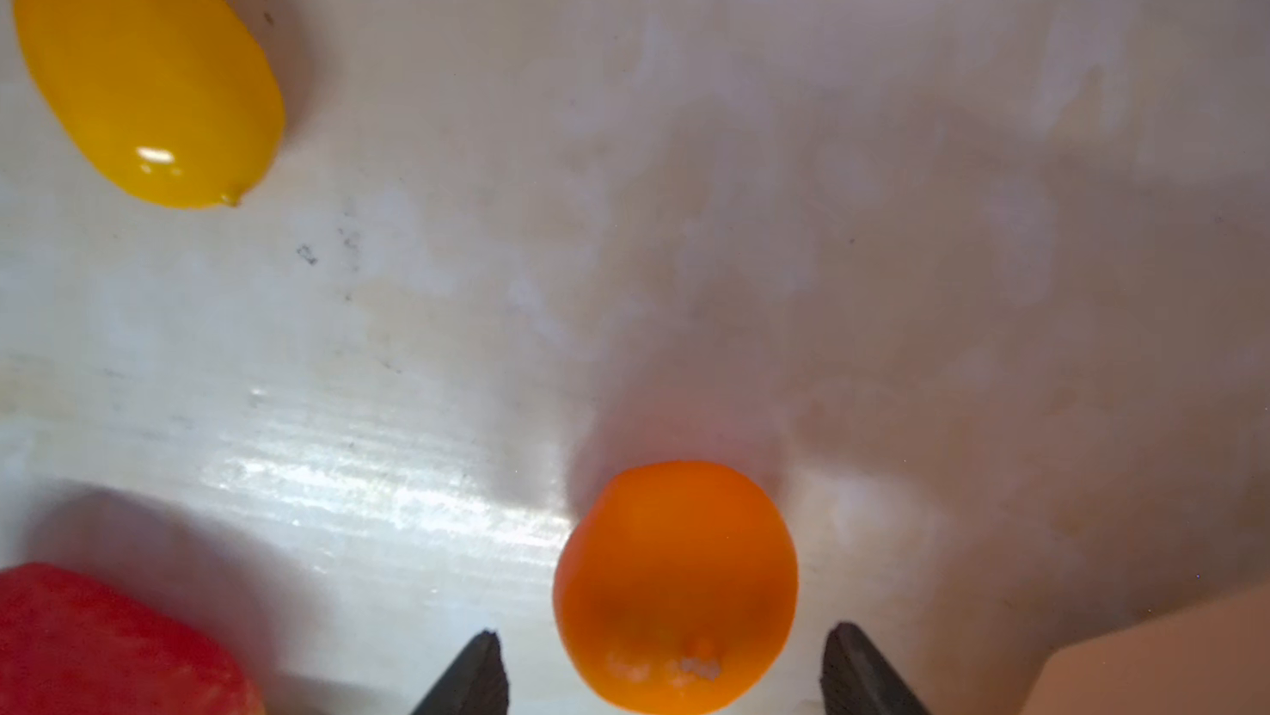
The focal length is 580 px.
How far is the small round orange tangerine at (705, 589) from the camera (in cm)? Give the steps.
Real size ≈ 4.3 cm
Edge pixels: (554, 589), (797, 589)
Apparent size = 797 − 554 = 243 px
Depth = focal length × real size / apparent size = 580 × 4.3 / 243 = 10.3 cm
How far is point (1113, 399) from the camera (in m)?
0.126
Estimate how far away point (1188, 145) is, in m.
0.113
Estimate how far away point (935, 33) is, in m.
0.103
